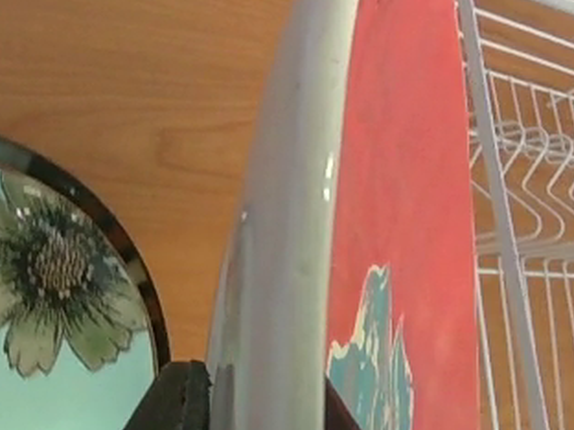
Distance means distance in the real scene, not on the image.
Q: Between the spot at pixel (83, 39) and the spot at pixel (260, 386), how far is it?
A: About 372 millimetres
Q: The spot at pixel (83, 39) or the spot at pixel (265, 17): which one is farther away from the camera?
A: The spot at pixel (265, 17)
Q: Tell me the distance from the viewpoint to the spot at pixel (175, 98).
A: About 437 millimetres
